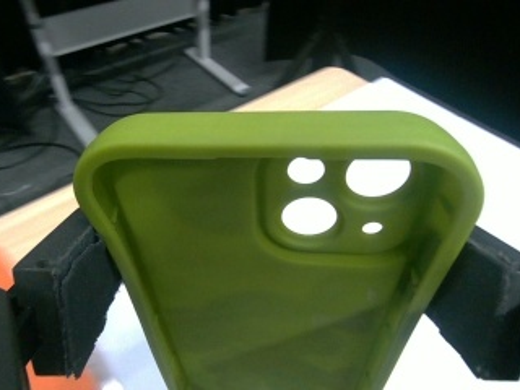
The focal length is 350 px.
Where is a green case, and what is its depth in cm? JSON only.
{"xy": [278, 307], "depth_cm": 9.4}
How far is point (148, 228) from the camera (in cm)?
8.3
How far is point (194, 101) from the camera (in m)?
1.706
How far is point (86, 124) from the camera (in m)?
1.532
